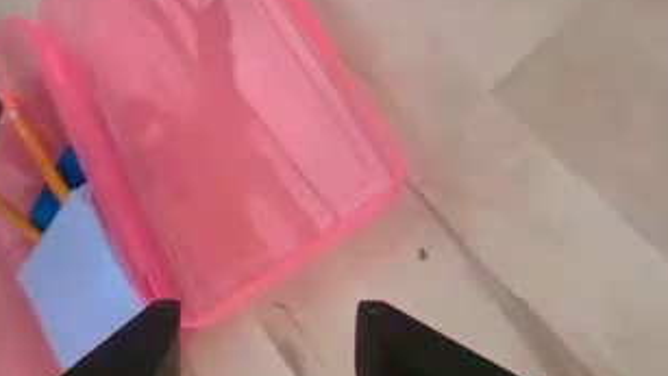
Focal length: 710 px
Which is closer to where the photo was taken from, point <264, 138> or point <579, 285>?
Point <579, 285>.
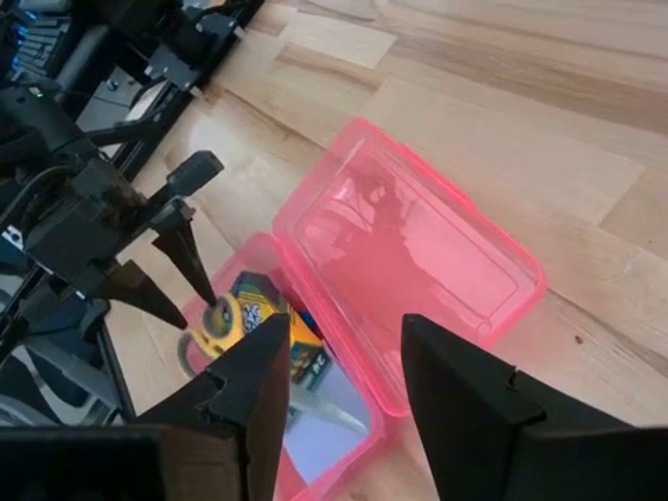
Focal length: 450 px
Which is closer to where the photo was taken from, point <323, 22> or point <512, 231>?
Point <512, 231>.
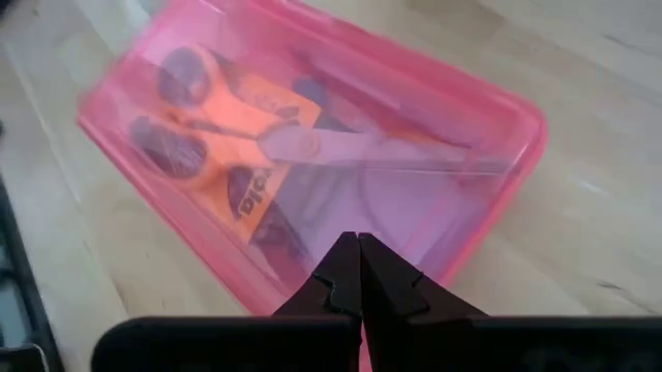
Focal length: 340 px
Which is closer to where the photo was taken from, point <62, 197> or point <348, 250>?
Point <348, 250>.
